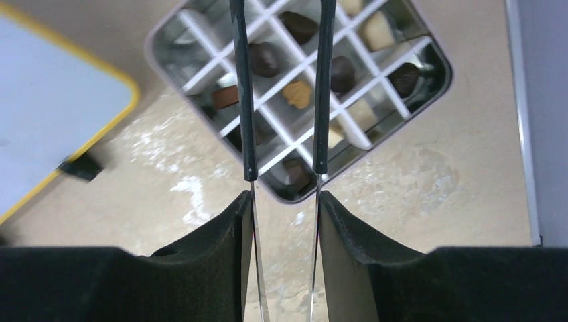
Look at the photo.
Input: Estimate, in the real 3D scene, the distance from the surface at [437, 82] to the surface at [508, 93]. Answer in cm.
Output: Looks like 10.6 cm.
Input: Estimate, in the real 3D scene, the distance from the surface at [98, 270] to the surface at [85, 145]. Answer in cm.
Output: Looks like 29.1 cm.
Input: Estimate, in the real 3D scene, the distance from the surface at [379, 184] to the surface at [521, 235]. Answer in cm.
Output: Looks like 18.5 cm.
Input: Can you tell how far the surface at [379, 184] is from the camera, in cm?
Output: 31.4 cm or so.
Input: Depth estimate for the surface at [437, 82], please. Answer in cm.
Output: Maybe 24.4 cm.
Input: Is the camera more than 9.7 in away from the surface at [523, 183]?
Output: Yep
